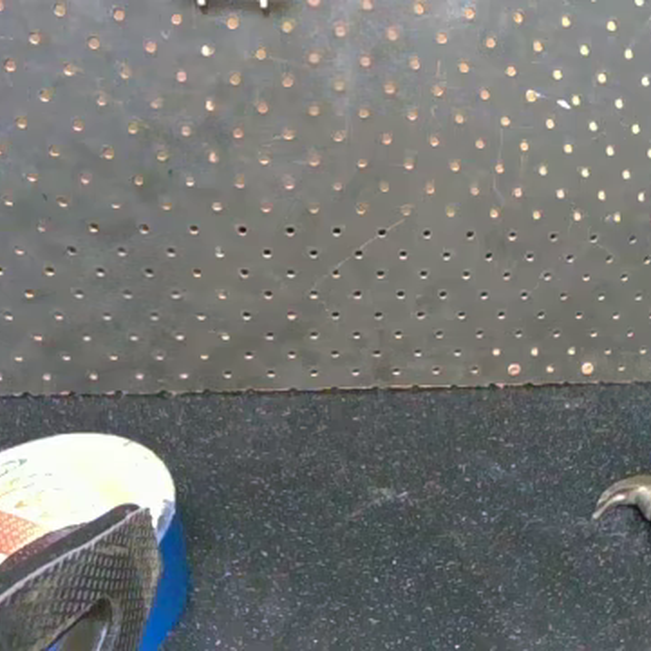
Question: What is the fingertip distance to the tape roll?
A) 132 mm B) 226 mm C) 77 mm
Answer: B) 226 mm

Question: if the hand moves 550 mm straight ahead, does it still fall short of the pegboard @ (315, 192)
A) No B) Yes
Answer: A) No

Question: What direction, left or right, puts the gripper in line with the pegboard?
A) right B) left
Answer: B) left

